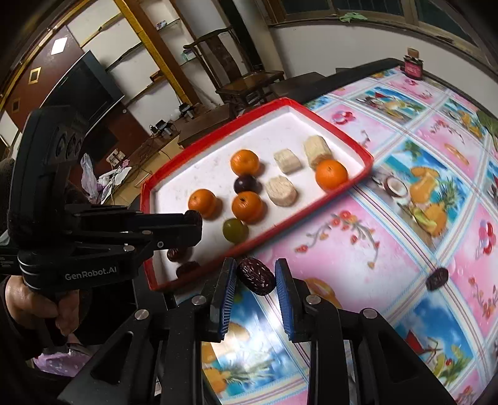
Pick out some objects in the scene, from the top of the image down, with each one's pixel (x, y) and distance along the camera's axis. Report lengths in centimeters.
1. wooden chair: [241, 91], 115.2 cm
2. red and white tray: [275, 126], 29.8 cm
3. dark purple plum: [246, 182], 22.1 cm
4. green round fruit: [234, 231], 20.1 cm

